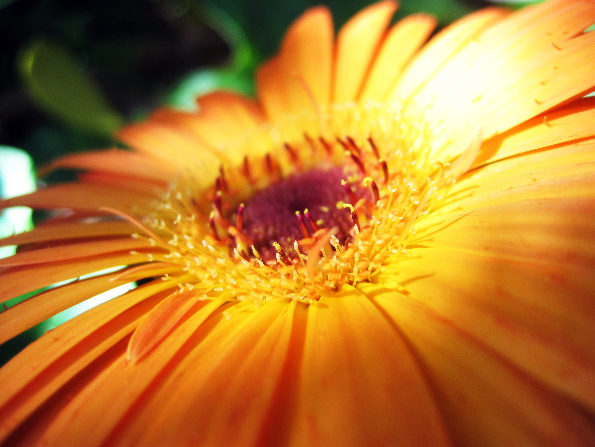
(1) Determine whether the surface at [92, 254] is positioned at a distance of less than 3 centimetres from the camera. (yes/no)
Solution: no
(2) If you stretched a string from the surface at [237, 77] straight to the flower center at pixel [302, 201], how long would it be? Report lengths in centimetres. A rough figure will do. Number only.
Solution: 4
(3) Need the farther of the surface at [497, 306] and the flower center from the camera.
Solution: flower center
(4) Estimate the distance that separates the yellow petal at pixel [310, 53] and the surface at [80, 120]. Report lengths in centimetres. A rough figure will do. Number only.
Solution: 4
